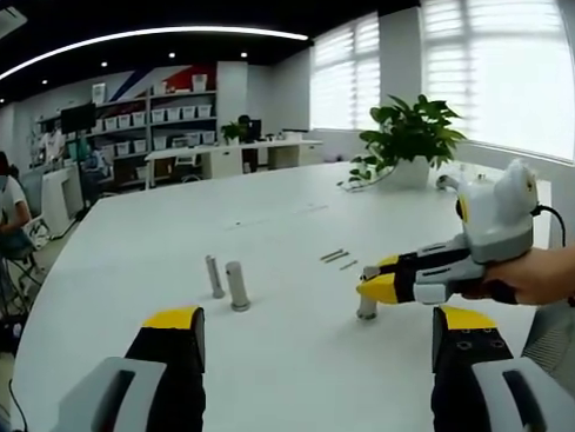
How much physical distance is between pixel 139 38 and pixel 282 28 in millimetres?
2967

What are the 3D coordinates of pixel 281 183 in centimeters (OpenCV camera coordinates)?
(-2.4, -12.9, 97.4)

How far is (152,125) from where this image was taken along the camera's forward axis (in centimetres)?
425.0

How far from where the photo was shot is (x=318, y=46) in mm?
3795

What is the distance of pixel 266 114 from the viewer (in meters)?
5.490

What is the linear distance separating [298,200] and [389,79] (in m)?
2.753

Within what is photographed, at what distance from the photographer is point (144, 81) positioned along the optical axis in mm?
4227

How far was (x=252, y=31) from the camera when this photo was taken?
3270mm

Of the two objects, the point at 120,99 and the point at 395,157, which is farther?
the point at 120,99

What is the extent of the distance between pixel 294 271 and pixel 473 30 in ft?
9.299

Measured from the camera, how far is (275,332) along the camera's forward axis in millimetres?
267

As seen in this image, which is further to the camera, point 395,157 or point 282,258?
point 395,157

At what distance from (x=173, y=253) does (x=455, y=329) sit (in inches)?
18.63

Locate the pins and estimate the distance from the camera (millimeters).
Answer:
(238, 288), 295 millimeters

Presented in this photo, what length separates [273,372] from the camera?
0.212 metres

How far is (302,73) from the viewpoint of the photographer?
4292mm

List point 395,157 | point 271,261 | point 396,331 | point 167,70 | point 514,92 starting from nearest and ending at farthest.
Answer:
point 396,331 < point 271,261 < point 395,157 < point 514,92 < point 167,70

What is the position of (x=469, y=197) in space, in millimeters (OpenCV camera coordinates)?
(150, -14, 165)
